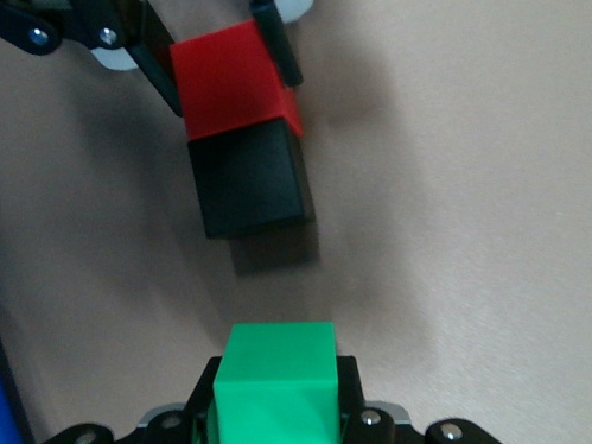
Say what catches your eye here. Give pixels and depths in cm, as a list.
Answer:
- matte black cube (250, 177): 15.1 cm

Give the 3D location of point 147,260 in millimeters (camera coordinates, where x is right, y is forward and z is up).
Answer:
(-62, 195, -16)

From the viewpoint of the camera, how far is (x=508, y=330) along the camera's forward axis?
0.577 feet

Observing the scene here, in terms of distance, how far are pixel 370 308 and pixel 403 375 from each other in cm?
3.0

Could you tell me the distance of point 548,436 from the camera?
17.4 centimetres

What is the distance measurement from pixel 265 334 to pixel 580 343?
0.399 ft

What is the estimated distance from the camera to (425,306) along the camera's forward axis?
180 millimetres

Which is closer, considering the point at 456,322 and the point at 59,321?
the point at 456,322

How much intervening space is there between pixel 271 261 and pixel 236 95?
2.70 inches

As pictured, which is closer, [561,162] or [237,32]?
[237,32]

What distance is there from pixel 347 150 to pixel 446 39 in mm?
59

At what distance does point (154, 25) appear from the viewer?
0.154 metres

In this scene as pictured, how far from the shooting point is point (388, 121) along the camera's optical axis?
0.599 feet

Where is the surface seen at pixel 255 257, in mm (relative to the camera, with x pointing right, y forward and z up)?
(-16, 189, -14)

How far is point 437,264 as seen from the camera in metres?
0.180

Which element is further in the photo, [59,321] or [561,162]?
[59,321]

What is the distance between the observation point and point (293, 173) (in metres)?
0.150

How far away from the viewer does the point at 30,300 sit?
0.202 m
